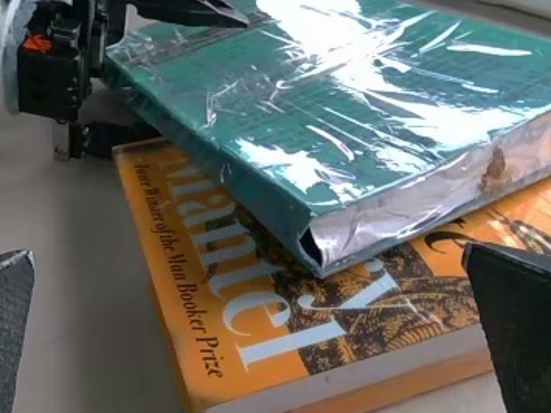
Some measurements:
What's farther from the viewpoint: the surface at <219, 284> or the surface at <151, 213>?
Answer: surface at <151, 213>
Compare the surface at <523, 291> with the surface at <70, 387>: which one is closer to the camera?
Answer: surface at <523, 291>
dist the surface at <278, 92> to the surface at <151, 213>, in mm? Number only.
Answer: 69
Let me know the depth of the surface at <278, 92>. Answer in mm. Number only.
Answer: 242
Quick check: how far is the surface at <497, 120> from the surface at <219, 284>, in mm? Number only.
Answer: 106
